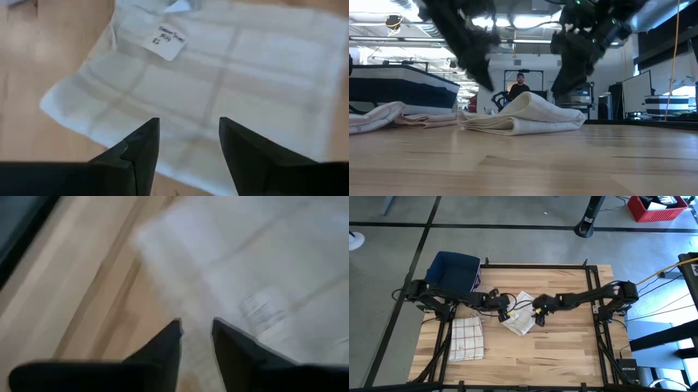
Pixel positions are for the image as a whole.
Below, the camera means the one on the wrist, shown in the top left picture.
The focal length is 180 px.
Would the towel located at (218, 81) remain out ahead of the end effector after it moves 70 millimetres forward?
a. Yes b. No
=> a
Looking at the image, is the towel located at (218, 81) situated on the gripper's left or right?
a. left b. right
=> b
